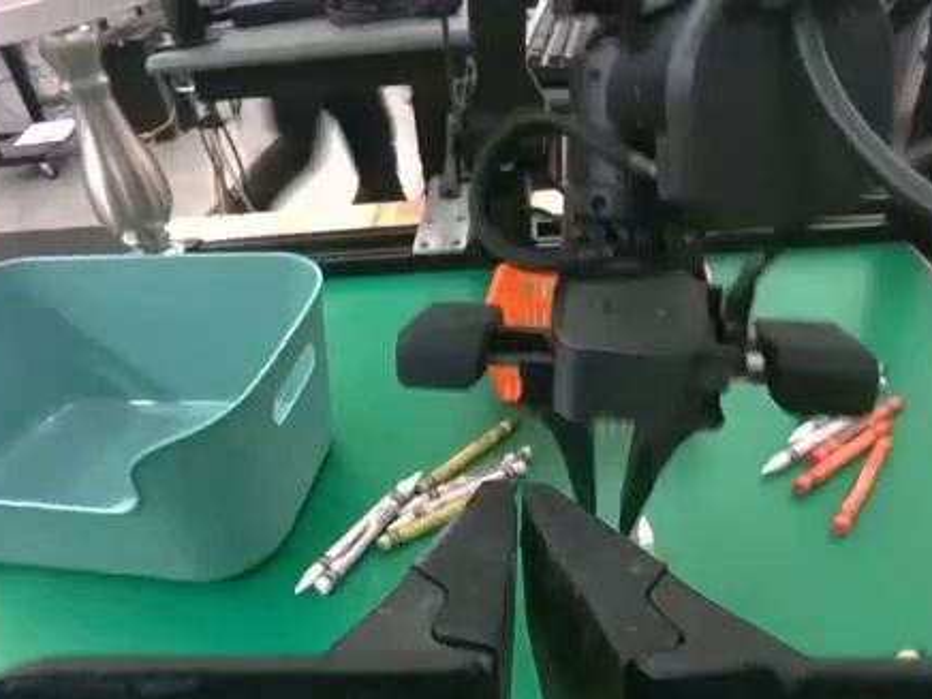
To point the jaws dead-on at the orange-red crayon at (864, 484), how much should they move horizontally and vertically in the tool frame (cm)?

21.7 cm to the right and 12.4 cm down

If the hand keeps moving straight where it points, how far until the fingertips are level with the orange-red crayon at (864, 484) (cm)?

24.7 cm

